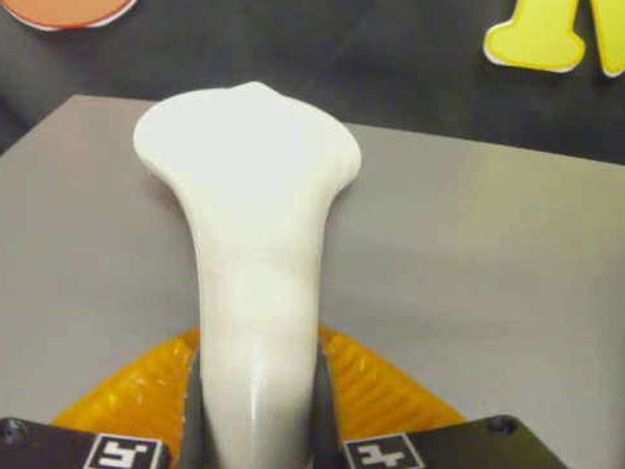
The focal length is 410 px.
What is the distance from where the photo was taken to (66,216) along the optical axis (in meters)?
0.176

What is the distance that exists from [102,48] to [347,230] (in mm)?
381

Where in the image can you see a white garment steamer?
(253,265)

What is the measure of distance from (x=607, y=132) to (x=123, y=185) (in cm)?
53.2

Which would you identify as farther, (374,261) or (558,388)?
(374,261)

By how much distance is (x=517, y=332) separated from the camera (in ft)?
0.478

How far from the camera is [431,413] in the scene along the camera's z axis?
0.305 ft

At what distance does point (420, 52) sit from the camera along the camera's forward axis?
0.359 meters

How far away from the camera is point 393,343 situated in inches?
5.73

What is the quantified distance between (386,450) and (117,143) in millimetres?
226

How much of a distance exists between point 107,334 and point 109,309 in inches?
0.51

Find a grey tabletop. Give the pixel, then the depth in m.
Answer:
[511,278], 0.164 m

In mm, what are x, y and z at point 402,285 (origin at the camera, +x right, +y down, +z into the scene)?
(36, 24, 164)

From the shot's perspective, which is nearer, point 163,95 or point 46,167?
point 46,167

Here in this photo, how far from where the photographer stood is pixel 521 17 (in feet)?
1.023

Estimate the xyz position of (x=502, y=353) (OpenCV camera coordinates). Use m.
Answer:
(0.073, 0.055, 0.139)

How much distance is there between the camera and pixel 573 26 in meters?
0.307

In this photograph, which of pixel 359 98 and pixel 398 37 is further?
pixel 359 98

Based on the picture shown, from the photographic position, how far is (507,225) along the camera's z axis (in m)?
0.186
